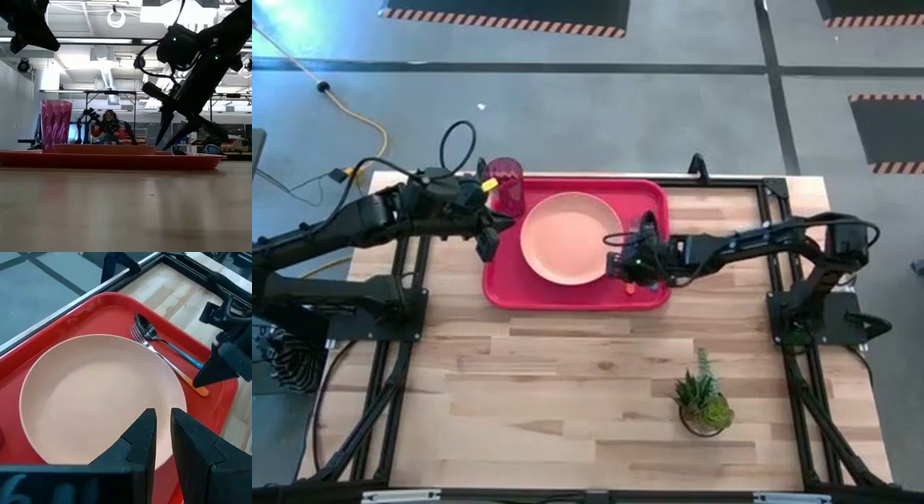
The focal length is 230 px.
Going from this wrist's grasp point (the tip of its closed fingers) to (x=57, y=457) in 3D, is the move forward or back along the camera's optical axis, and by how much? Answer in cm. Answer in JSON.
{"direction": "forward", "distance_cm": 19.5}

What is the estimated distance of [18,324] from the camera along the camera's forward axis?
1.516 m

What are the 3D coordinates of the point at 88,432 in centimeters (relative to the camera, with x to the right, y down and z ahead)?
(-5.5, 8.1, 34.5)

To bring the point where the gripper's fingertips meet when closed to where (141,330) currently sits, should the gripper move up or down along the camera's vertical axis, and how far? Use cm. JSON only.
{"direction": "up", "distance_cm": 11.9}

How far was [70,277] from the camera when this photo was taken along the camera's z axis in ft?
6.179

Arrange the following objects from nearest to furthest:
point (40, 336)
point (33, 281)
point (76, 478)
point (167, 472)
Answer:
point (76, 478) → point (167, 472) → point (40, 336) → point (33, 281)

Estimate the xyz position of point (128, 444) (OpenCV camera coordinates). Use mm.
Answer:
(1, 20, 69)

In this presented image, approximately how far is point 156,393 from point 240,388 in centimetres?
19.7

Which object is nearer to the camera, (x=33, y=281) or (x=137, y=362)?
(x=137, y=362)

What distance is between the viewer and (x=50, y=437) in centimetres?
32.3

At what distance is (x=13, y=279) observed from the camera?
1.738 meters

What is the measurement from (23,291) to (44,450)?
5.531 feet

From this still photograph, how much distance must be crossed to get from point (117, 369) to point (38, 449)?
0.188 metres

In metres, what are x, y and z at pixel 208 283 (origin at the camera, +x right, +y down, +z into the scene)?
(0.243, -0.275, 0.643)

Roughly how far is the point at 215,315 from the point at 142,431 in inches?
11.91

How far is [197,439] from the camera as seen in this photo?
0.071 meters

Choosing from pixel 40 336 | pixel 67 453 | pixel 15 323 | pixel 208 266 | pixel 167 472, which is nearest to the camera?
pixel 67 453

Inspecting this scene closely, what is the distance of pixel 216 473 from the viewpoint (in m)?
0.054

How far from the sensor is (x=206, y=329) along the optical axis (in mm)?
547

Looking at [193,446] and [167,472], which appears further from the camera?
[167,472]

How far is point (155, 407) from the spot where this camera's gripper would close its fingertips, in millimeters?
284

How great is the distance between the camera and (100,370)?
1.344 ft

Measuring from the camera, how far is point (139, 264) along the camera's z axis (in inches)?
23.97

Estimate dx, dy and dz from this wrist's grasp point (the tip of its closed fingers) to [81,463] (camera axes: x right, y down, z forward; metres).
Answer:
(-0.080, 0.096, 0.206)

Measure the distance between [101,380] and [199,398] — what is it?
0.189 m

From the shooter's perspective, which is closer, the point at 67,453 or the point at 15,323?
the point at 67,453

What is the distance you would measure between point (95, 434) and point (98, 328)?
22.7 centimetres
